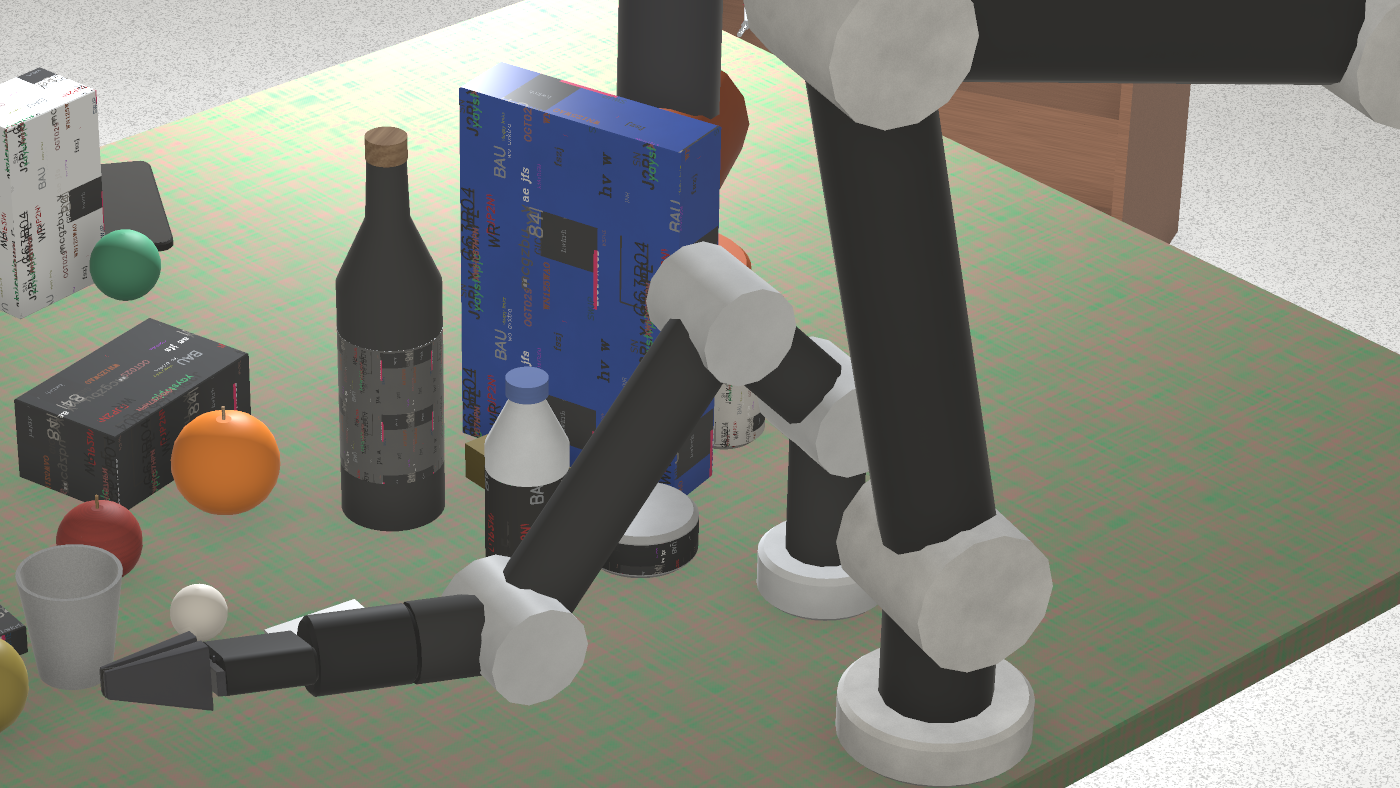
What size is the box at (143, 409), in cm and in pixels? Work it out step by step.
True size ≈ 18.5 cm
Opposite edges: (29, 479), (242, 351)
Size in pixels = √((242 − 29)² + (479 − 351)²) = 249 px
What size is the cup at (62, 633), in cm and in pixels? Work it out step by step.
True size ≈ 9.9 cm
Opposite edges: (57, 687), (71, 544)
Size in pixels = √((71 − 57)² + (687 − 544)²) = 144 px
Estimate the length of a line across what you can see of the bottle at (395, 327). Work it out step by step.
True size ≈ 7.4 cm
Opposite edges: (337, 329), (442, 327)
Size in pixels = √((442 − 337)² + (329 − 327)²) = 105 px
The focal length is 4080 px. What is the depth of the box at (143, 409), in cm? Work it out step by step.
Distance = focal length × true size ÷ size in pixels = 4080 × 18.5 ÷ 249 = 303.1 cm
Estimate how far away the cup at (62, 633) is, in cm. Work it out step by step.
Distance = focal length × true size ÷ size in pixels = 4080 × 9.9 ÷ 144 = 280.5 cm
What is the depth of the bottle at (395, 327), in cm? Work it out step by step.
Distance = focal length × true size ÷ size in pixels = 4080 × 7.4 ÷ 105 = 287.5 cm
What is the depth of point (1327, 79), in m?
2.69
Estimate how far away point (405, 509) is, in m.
2.96
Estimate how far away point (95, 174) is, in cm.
324.1
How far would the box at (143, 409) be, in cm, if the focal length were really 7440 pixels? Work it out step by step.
Distance = focal length × true size ÷ size in pixels = 7440 × 18.5 ÷ 249 = 552.8 cm
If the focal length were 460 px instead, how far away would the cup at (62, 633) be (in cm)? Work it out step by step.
Distance = focal length × true size ÷ size in pixels = 460 × 9.9 ÷ 144 = 31.6 cm
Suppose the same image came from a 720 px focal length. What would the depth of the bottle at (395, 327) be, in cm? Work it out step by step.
Distance = focal length × true size ÷ size in pixels = 720 × 7.4 ÷ 105 = 50.7 cm
